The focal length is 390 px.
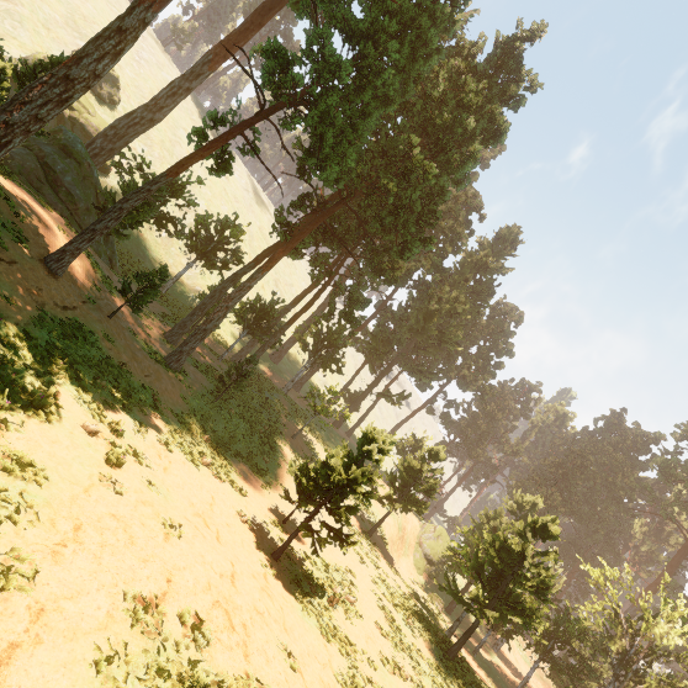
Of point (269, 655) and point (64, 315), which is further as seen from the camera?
point (64, 315)

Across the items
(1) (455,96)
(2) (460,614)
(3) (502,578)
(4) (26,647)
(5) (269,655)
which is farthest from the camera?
(2) (460,614)

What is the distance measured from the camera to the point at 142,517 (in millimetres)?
9214

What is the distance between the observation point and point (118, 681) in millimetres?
5598

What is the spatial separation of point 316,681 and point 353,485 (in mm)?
5438

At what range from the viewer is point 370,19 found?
1595 cm

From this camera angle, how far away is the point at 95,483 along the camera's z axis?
8.91 metres

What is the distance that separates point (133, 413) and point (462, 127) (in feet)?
72.7

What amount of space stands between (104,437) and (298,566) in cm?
942

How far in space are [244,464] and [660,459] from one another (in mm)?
61990

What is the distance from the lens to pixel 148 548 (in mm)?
8466

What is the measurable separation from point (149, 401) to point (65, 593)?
38.4 feet

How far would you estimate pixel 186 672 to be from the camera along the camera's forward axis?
6560mm

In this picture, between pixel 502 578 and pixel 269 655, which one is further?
pixel 502 578

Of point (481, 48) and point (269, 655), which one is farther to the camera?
point (481, 48)

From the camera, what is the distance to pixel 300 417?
122 ft

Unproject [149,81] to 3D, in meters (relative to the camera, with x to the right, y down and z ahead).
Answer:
(-29.51, -39.76, 56.46)

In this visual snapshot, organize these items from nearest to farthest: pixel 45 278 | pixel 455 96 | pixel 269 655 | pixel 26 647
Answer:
pixel 26 647
pixel 269 655
pixel 45 278
pixel 455 96

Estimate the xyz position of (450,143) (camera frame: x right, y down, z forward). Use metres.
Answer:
(6.00, -11.42, 22.22)

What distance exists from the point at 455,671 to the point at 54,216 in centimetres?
3111

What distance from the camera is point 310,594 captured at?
47.6 feet

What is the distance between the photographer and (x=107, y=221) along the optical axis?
15827mm

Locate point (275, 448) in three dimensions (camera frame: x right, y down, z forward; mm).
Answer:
(-4714, 6998, 26898)
